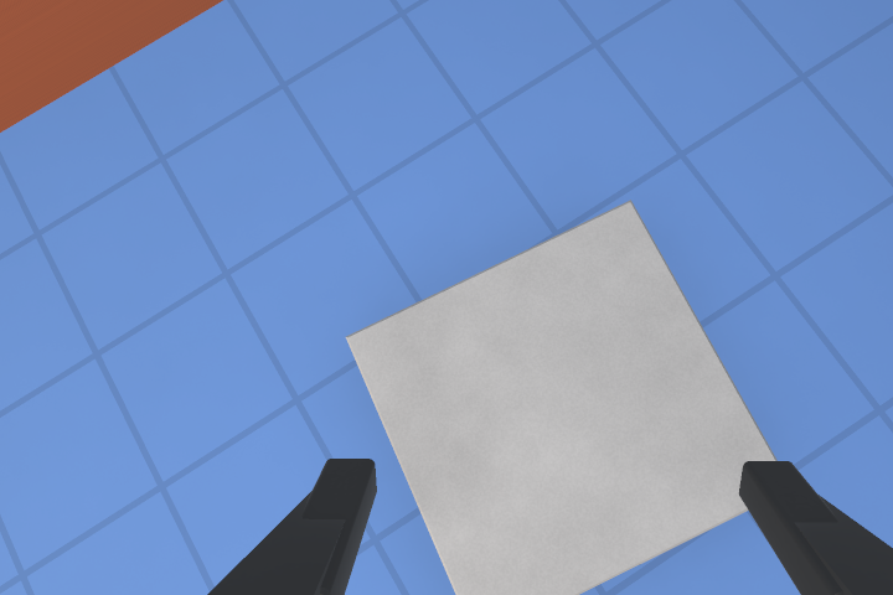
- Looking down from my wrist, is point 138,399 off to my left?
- yes
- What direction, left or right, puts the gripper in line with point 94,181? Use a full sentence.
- To grasp point 94,181, the jaws have to slide left.
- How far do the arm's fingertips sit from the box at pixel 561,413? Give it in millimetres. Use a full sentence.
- The straight-line distance between the gripper tips and the box at pixel 561,413 is 83 mm.
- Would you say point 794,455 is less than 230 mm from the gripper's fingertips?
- yes
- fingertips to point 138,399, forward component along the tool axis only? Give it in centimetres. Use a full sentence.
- The forward offset of point 138,399 from the gripper's fingertips along the gripper's pointing direction is 10.4 cm.
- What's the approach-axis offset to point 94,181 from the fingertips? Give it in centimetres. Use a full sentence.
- In the pointing direction, the distance still to close between the jaws and point 94,181 is 14.5 cm.
